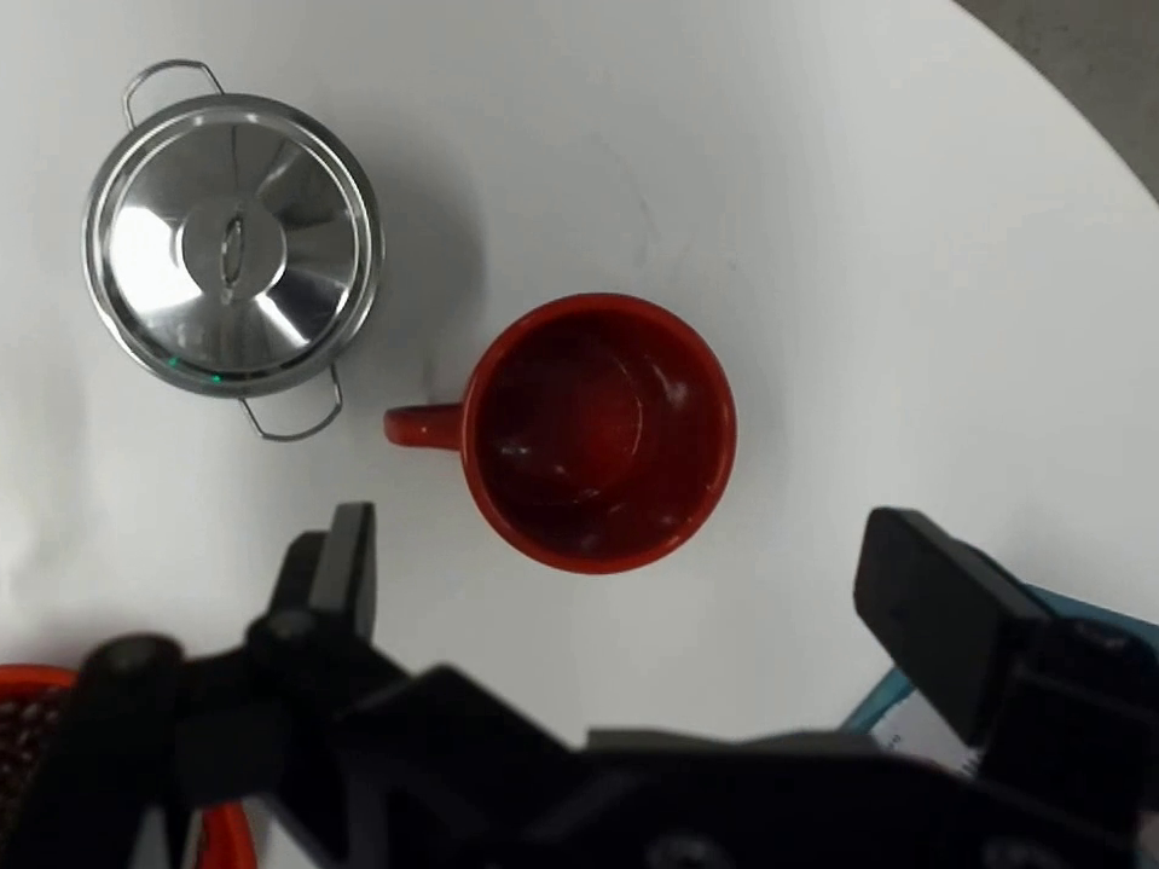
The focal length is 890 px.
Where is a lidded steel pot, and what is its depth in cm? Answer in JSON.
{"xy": [233, 248], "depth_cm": 29.3}
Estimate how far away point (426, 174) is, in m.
0.358
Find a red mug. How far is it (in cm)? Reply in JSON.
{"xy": [601, 436], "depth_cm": 36.4}
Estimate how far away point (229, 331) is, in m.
0.295
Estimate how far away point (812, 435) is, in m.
0.373
